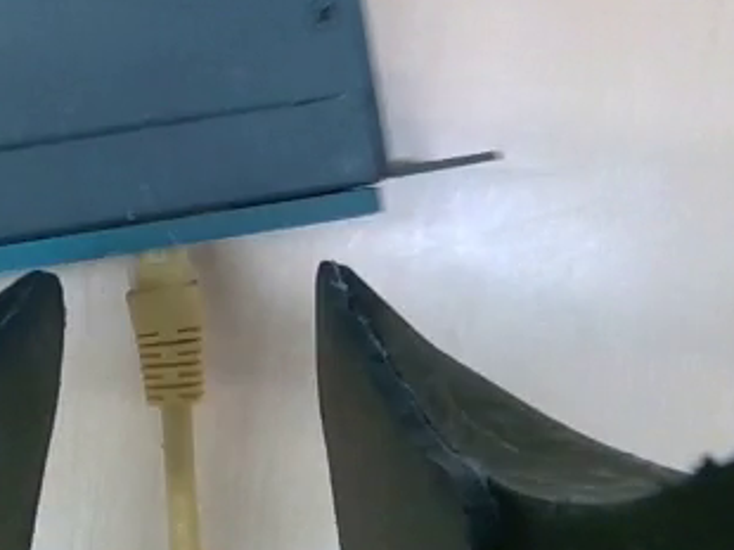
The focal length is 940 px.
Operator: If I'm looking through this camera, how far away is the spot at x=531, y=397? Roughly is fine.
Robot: 22 cm
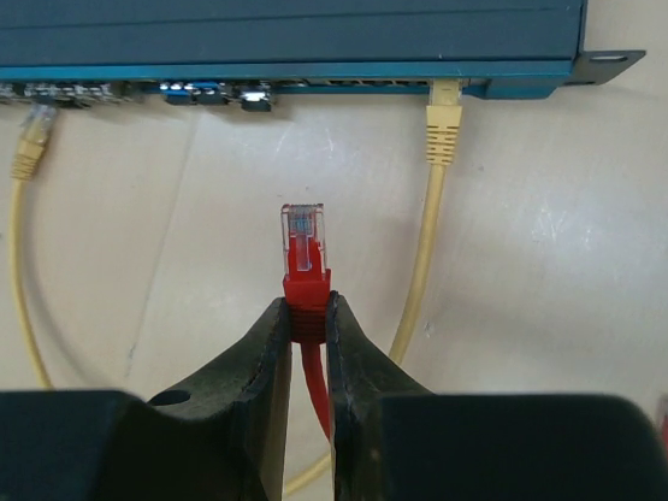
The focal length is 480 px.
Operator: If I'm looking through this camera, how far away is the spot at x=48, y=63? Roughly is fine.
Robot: 20 cm
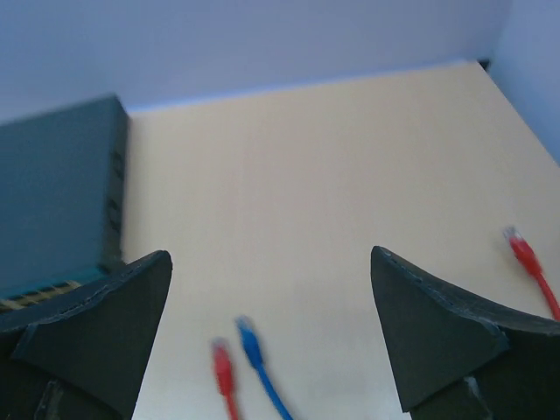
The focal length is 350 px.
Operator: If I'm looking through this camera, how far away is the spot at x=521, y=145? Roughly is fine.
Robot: 38 cm
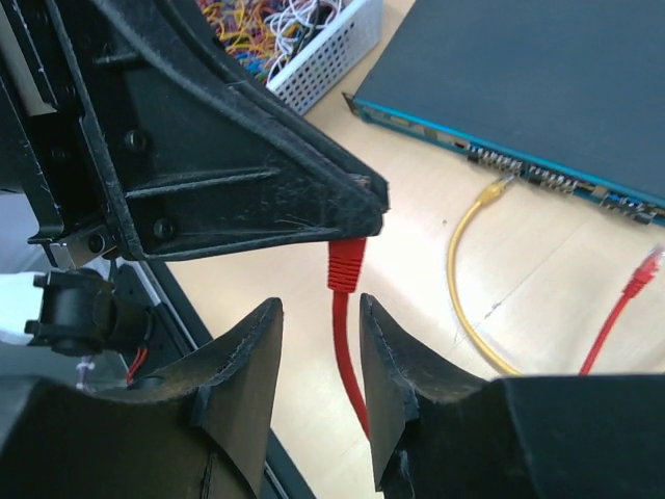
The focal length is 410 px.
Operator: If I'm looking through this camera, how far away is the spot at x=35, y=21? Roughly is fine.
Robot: 11 cm
